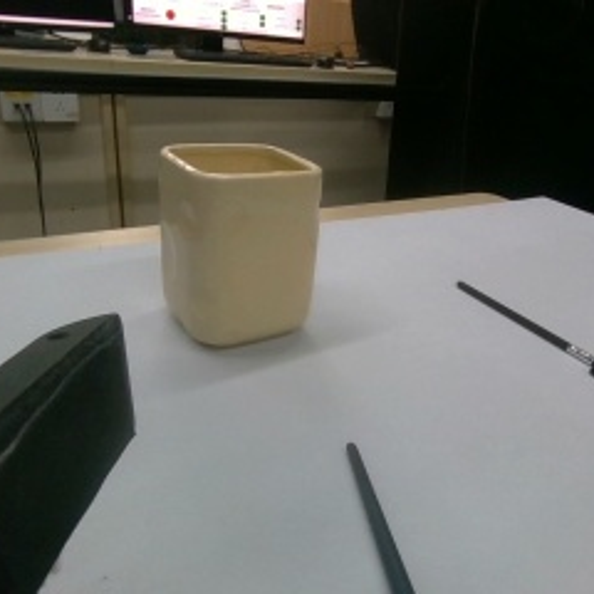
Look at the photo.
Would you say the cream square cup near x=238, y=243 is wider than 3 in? Yes
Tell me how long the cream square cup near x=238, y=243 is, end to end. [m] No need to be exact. 0.14 m
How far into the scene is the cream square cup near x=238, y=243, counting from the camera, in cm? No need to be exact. 30 cm
